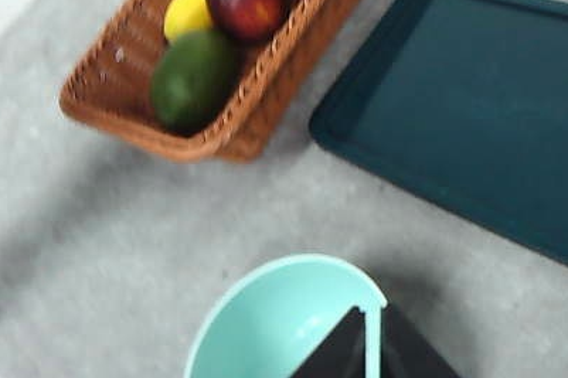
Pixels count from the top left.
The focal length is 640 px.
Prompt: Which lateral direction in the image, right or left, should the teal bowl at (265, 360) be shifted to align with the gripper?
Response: right

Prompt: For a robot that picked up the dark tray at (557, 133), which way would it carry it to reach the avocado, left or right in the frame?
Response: left

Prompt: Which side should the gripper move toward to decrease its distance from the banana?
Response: left

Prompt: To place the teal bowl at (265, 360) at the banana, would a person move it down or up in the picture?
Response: up

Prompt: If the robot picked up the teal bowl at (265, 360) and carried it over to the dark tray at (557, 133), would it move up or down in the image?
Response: up

